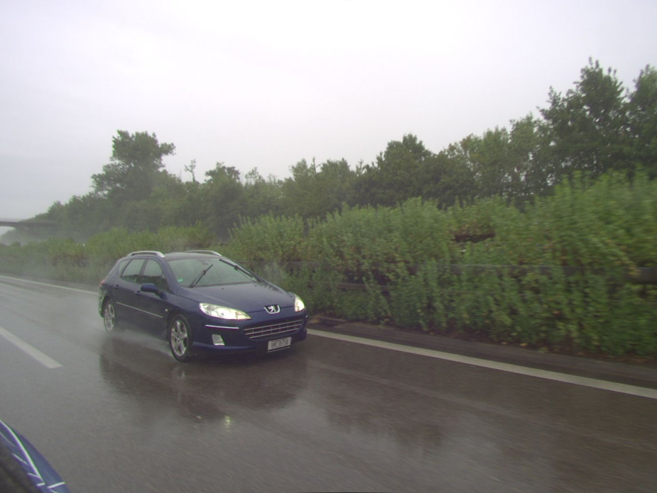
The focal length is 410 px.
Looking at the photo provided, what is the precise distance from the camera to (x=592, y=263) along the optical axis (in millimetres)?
5320

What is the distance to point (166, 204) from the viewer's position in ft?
233

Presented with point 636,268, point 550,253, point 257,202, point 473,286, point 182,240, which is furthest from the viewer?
point 257,202

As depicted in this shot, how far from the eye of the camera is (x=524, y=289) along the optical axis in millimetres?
5971

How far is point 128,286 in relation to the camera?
273 inches

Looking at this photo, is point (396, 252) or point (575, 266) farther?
point (396, 252)

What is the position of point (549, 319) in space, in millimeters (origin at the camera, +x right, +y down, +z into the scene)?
(3067, 985, 5549)

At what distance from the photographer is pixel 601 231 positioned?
212 inches

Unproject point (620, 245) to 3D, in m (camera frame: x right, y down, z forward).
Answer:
(3.69, -0.02, 5.01)

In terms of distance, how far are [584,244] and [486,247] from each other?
2388 millimetres

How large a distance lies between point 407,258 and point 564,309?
8.43 feet

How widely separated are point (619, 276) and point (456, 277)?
2397mm

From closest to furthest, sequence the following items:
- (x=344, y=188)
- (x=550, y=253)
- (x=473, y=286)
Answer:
(x=550, y=253), (x=473, y=286), (x=344, y=188)

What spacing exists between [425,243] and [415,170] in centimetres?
3015

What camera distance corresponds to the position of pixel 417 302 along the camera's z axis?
6.73 m

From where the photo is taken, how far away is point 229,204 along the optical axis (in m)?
49.9

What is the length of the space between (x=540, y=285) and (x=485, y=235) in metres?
3.19

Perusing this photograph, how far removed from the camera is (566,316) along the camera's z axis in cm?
541

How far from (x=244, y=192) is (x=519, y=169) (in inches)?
1551

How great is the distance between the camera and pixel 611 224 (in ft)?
17.9

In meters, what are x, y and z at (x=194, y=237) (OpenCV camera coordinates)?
(-5.59, -0.38, 17.48)

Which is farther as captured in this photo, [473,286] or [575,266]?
[473,286]

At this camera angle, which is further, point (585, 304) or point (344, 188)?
point (344, 188)
